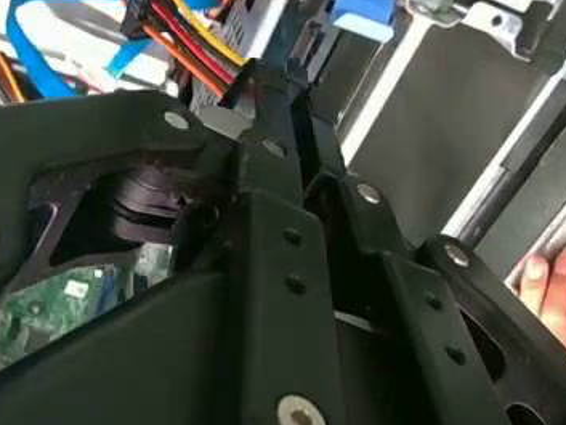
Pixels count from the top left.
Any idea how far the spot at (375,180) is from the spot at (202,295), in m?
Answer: I'd say 0.227 m.
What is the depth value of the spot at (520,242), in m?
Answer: Somewhere near 0.207 m.
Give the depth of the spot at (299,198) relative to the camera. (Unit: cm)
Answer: Around 10.9 cm.
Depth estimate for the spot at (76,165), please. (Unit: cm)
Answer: About 8.7 cm from the camera.
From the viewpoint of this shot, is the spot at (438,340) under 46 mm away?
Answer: no
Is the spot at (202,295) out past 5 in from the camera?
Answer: no
